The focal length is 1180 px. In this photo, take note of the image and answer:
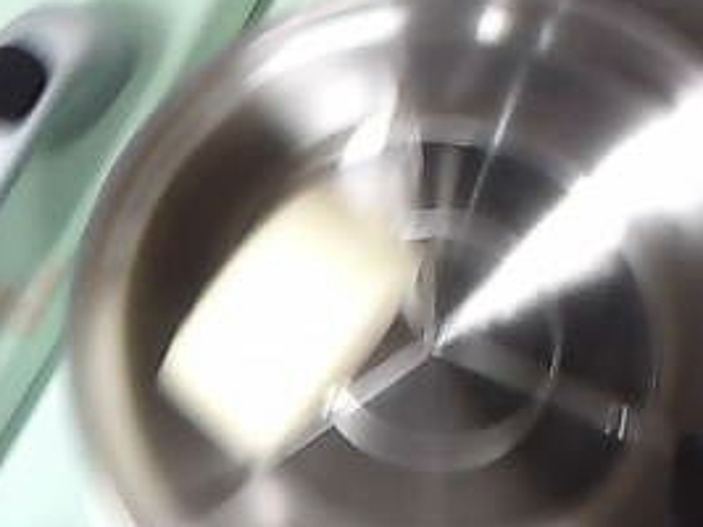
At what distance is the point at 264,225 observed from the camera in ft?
0.845

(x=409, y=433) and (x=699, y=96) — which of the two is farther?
(x=409, y=433)

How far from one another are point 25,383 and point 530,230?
0.142m

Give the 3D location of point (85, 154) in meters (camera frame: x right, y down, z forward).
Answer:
(-0.067, -0.028, 0.294)

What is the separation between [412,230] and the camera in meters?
0.282

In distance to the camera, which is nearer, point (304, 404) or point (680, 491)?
point (680, 491)

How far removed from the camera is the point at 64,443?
32.9 cm

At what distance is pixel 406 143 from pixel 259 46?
0.158 feet

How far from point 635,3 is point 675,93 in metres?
0.158

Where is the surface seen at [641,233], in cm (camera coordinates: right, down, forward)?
(6.2, -0.7, 26.0)

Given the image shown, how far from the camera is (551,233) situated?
0.276 metres

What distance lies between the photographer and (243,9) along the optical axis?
1.017ft

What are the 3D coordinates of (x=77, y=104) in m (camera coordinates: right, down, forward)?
(-0.065, -0.038, 0.277)

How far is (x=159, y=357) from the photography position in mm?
256

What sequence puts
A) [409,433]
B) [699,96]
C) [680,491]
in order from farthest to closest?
[409,433]
[699,96]
[680,491]

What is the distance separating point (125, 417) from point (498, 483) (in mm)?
86

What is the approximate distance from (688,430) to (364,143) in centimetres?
9.4

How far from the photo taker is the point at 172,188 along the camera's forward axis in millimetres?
245

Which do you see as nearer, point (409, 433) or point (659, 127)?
point (659, 127)

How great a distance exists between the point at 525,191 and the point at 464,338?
0.123 feet

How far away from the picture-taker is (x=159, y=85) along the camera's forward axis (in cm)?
29.8

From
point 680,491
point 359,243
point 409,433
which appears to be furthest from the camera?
point 409,433

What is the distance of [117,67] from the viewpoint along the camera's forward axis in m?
0.287
